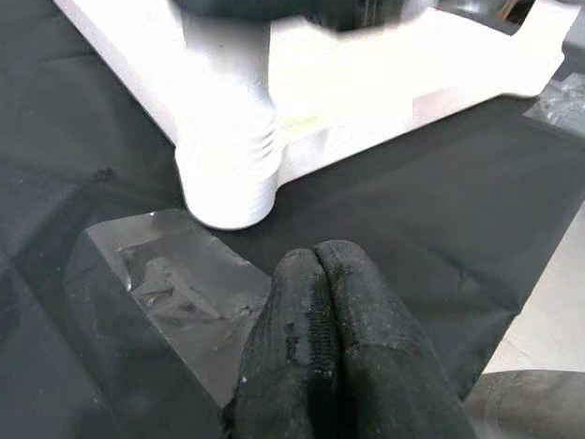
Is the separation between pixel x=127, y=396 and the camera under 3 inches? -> nope
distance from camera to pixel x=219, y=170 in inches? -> Close to 7.1 inches.
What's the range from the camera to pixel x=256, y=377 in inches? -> That's 2.4 inches.
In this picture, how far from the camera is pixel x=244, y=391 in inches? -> About 2.4 inches from the camera.
